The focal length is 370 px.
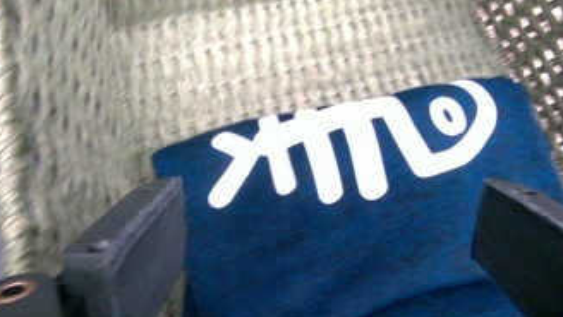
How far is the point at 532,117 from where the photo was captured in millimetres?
233

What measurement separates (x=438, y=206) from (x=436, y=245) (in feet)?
0.072

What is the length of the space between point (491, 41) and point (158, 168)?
0.243 m

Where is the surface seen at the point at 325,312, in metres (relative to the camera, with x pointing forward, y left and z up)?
(0.181, -0.022, -0.077)

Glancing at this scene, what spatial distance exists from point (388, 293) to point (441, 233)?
44mm

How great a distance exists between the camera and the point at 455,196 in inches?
7.98

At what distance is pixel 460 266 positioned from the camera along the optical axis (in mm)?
188

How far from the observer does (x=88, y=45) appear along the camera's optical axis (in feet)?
0.658

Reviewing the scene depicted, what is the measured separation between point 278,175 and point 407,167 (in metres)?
0.073

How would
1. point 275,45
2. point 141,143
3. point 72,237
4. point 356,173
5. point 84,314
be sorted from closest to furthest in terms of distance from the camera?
point 84,314, point 72,237, point 356,173, point 141,143, point 275,45

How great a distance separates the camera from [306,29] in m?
0.263

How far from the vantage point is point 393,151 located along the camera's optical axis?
21.0cm

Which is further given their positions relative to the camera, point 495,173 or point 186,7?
point 186,7

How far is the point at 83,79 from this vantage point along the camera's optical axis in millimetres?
178

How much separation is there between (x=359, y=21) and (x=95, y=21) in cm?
17.0

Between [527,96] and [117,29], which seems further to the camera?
[117,29]

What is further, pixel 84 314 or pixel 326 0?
pixel 326 0

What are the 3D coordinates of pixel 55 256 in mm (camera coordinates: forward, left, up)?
(108, 64, -28)

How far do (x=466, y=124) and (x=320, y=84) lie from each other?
94 mm

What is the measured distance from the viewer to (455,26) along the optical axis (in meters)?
0.267

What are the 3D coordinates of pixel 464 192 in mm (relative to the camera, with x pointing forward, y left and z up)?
(204, -103, -19)

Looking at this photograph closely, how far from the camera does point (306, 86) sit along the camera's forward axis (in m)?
0.249

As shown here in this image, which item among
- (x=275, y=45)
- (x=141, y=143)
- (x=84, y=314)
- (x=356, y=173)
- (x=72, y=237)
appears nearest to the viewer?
(x=84, y=314)
